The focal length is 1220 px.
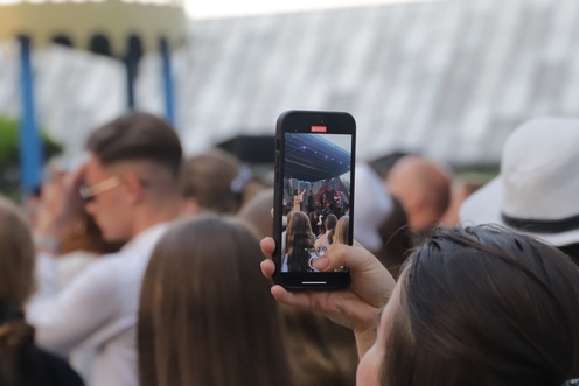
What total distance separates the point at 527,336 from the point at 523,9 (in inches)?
883

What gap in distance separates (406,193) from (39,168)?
20.4 ft

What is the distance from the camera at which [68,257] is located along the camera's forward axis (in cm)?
598

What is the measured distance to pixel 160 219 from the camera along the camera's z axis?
472 centimetres

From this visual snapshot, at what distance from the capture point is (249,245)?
3.25 m

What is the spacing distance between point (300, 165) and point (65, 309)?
225cm

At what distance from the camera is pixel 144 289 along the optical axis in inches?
128

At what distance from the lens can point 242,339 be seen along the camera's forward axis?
3179 millimetres

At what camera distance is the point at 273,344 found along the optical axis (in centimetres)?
323

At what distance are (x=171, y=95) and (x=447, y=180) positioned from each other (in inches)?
242

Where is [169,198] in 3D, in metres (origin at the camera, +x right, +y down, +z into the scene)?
(-0.47, 0.02, 4.74)

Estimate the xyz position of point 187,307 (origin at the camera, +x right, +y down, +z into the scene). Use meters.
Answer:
(-0.26, 0.30, 3.16)

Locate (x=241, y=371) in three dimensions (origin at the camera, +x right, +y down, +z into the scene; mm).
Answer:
(-125, 461, 3159)

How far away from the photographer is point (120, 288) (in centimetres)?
406

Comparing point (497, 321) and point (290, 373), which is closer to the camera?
point (497, 321)

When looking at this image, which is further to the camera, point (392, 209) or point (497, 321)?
point (392, 209)

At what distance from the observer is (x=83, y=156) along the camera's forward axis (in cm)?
497

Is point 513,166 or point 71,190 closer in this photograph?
point 513,166

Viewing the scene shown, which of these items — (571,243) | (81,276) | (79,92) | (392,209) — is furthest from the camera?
(79,92)

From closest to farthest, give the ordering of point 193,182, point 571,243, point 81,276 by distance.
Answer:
point 571,243, point 81,276, point 193,182

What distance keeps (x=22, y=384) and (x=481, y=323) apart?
8.40 feet

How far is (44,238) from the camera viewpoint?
18.9 ft

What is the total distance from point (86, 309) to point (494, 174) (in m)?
16.4
